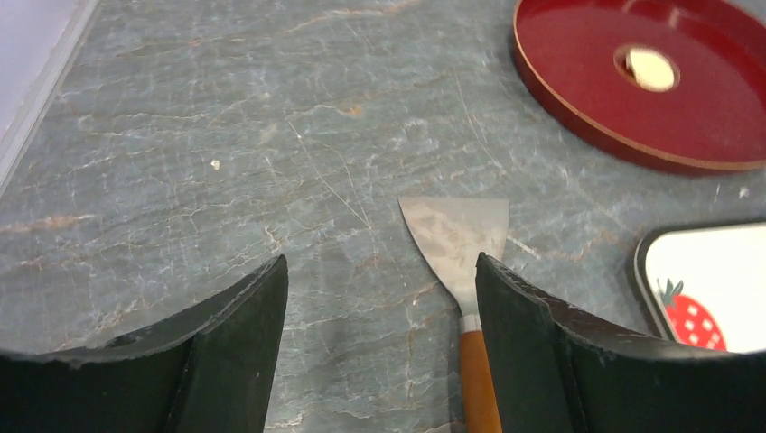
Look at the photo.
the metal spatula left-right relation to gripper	right
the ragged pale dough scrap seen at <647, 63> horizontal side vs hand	right
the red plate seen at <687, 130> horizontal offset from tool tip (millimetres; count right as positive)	286
